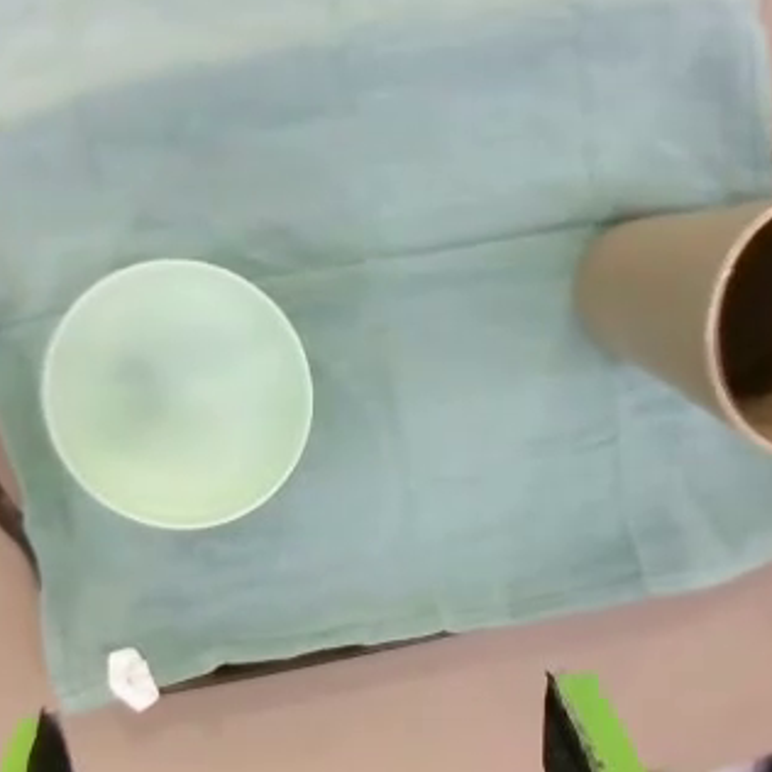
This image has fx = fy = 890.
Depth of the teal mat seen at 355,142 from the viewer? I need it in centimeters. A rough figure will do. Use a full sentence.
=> The camera is separated from the teal mat seen at 355,142 by 39 centimeters.
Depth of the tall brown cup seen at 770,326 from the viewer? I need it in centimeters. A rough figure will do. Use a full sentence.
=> The camera is separated from the tall brown cup seen at 770,326 by 36 centimeters.
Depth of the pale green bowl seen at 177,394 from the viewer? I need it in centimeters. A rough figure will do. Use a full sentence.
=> The camera is separated from the pale green bowl seen at 177,394 by 41 centimeters.
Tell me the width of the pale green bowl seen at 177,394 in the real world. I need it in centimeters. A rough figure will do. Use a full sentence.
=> Edge to edge, the pale green bowl seen at 177,394 spans 12 centimeters.
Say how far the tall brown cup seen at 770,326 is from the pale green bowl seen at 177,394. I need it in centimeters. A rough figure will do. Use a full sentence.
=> distance from the tall brown cup seen at 770,326 to the pale green bowl seen at 177,394 is roughly 27 centimeters
